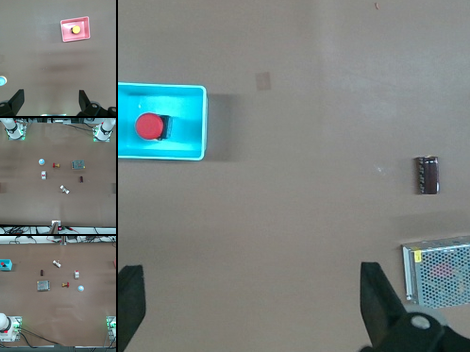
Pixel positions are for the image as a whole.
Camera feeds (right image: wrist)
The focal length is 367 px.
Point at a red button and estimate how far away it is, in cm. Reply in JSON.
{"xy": [148, 125], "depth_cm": 52.5}
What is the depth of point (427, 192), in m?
0.608
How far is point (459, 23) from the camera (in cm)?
62.9
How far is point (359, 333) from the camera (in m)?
0.623
